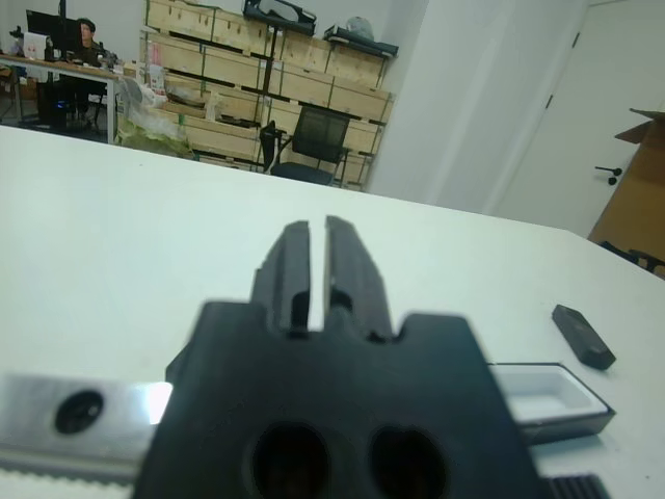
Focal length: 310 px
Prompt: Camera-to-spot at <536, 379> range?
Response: 20.6 centimeters.

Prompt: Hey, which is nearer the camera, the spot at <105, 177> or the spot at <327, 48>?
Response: The spot at <105, 177>.

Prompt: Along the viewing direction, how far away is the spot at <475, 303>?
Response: 31.4 centimeters.

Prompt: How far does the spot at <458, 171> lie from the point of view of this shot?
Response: 281.2 centimeters.

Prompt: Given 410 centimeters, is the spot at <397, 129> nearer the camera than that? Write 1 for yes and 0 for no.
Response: 1

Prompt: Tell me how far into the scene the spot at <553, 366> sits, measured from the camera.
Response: 21.4 centimeters.

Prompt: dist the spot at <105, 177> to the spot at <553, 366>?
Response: 51.6 centimeters.

